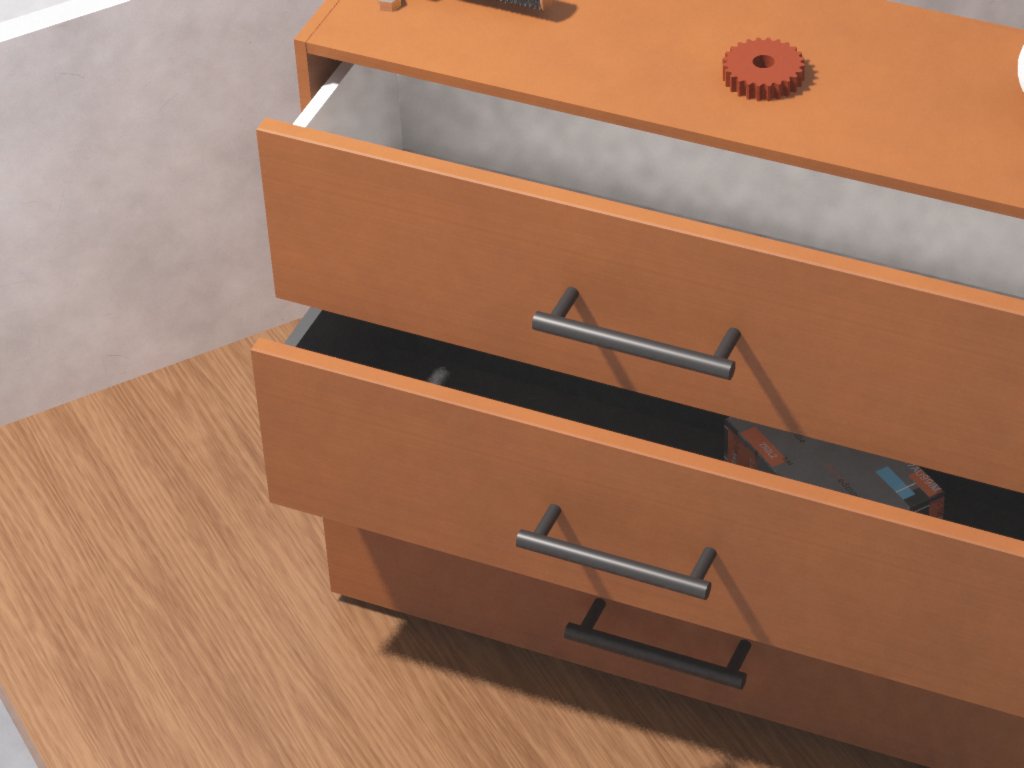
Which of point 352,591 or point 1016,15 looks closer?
point 352,591

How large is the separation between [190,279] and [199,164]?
0.323 ft

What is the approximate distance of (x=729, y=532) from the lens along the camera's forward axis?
5.894ft

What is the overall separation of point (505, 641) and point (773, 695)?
7.35 inches

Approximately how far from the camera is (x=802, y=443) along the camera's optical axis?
185.7cm

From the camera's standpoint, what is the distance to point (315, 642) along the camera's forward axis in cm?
206.5

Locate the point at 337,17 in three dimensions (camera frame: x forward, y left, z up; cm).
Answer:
(185.8, 10.4, 21.8)

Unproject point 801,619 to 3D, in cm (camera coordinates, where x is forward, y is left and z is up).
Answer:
(181.8, -16.8, -13.7)

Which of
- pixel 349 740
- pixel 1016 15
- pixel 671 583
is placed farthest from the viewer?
pixel 1016 15

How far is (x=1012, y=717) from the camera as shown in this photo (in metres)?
1.89

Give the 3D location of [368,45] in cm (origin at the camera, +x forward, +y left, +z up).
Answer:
(183.6, 8.4, 19.9)

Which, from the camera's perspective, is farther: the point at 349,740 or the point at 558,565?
the point at 349,740

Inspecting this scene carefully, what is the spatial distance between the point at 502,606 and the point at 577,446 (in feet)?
0.81

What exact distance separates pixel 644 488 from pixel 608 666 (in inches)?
9.74

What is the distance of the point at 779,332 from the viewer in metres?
1.73

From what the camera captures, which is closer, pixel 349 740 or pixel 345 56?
pixel 345 56

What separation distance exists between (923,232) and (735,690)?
0.33 metres

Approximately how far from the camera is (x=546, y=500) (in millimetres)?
1843

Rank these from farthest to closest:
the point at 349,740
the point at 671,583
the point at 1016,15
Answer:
the point at 1016,15
the point at 349,740
the point at 671,583

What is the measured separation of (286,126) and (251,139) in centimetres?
39.5

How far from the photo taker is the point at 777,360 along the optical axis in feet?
5.72

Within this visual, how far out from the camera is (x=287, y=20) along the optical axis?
7.019ft

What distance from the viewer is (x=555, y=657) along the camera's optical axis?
6.670ft
